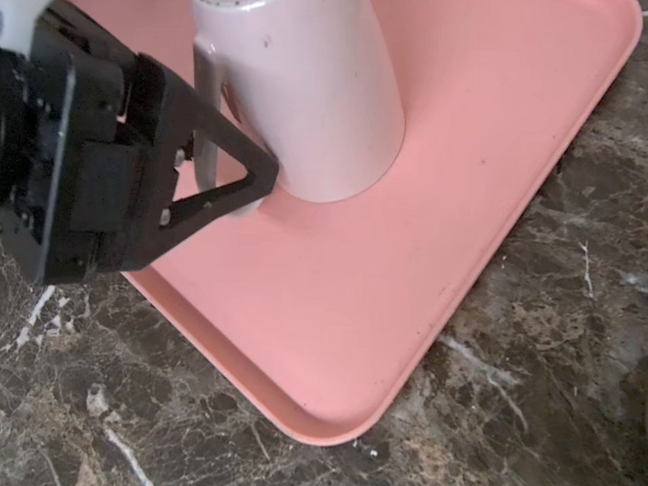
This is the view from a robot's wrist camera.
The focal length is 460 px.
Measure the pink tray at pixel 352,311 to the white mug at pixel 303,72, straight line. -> 10.2 cm
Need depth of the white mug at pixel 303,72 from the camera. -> 18.8 cm
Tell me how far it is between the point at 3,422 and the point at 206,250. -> 14.2 cm
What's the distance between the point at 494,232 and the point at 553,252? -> 2.8 cm
